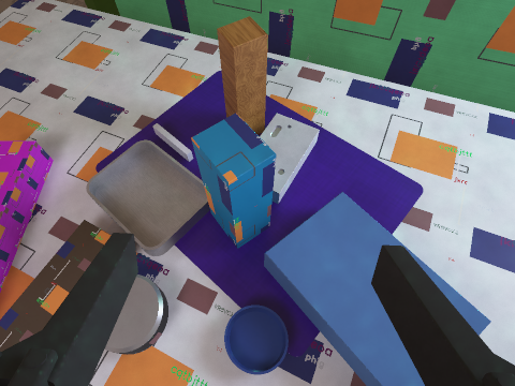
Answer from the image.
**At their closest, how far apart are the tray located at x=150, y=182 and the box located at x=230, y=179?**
0.005 m

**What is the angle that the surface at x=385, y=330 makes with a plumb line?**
90°

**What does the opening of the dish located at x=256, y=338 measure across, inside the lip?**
0.065 m

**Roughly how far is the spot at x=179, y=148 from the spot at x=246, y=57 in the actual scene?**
0.172 m

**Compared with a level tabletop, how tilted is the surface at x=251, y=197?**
90°

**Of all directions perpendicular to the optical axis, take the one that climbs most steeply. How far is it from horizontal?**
30°

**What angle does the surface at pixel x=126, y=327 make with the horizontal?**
0°

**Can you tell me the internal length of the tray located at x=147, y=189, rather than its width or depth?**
0.149 m

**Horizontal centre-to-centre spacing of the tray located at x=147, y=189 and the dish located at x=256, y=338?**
0.239 m

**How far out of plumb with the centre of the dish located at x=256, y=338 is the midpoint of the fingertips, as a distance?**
0.005 m

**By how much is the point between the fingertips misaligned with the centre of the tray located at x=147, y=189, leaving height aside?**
0.234 m

